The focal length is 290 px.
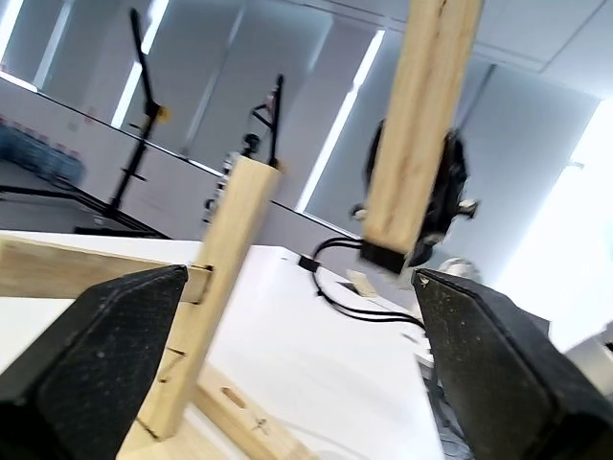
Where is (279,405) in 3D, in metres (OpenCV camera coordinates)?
(-0.032, 0.180, 0.340)

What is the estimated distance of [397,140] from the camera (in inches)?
7.30

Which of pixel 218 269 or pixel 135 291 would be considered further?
pixel 218 269

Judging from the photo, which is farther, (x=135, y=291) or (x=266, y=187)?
(x=266, y=187)

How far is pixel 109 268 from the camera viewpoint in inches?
5.97

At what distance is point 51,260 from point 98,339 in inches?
4.07

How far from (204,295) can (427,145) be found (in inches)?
7.23

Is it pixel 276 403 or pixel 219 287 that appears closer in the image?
pixel 219 287

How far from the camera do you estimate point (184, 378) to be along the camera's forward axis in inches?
8.29

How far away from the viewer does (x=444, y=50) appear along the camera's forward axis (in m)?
0.18

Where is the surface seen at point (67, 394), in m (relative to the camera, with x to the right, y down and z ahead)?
(-0.040, 0.024, 0.048)

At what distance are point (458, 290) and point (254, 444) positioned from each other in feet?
0.81

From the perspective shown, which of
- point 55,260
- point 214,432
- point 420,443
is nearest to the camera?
point 55,260

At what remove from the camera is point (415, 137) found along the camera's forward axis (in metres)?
0.18

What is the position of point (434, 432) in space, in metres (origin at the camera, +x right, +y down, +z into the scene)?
(0.193, 0.272, 0.438)

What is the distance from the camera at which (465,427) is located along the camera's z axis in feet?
0.23

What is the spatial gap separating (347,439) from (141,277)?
351 mm

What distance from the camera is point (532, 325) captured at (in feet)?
0.20

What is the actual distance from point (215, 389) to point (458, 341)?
27.2 centimetres

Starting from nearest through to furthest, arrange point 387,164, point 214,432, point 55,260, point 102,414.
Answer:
point 102,414 < point 55,260 < point 387,164 < point 214,432

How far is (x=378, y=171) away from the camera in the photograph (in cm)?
19.2

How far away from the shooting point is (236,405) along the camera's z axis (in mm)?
275
